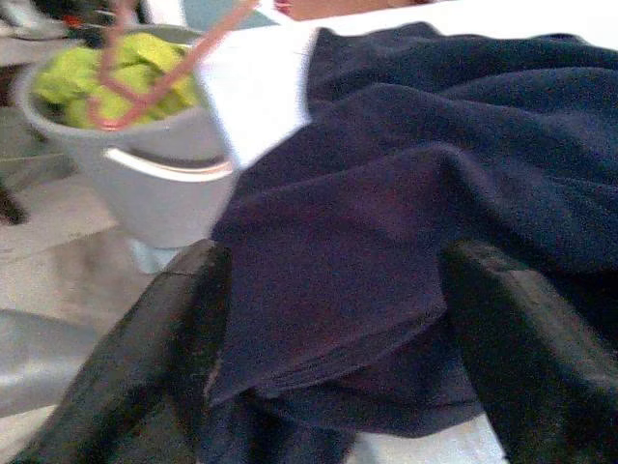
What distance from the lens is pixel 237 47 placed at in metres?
0.321

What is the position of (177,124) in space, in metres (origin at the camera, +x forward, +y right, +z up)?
(0.536, -0.179, 0.141)

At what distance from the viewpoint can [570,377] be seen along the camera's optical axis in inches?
2.25

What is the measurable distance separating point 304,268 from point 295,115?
0.481 feet

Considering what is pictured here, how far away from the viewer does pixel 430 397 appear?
0.442 ft

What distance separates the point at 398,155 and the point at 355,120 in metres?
0.046

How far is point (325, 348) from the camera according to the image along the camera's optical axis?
0.420 ft

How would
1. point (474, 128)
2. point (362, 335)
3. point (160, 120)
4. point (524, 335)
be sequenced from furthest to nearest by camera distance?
point (160, 120)
point (474, 128)
point (362, 335)
point (524, 335)

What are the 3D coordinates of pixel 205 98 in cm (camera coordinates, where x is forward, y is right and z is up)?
(29.4, -7.7, 9.7)

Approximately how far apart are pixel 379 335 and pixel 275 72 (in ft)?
0.760

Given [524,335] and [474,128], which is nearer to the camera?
[524,335]

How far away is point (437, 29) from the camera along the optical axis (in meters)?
0.323

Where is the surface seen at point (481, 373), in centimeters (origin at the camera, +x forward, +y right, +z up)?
(7.9, 3.5, -2.9)

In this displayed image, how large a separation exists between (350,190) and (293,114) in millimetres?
124

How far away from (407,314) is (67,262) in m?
1.155

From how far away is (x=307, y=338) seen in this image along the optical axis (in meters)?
0.131

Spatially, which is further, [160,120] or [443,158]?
[160,120]

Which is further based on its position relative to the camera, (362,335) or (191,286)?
(362,335)

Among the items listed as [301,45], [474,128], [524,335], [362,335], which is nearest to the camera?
[524,335]

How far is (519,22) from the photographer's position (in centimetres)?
34.5

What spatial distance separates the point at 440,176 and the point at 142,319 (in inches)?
5.13

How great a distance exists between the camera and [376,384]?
139 mm

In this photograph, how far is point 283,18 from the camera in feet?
1.798
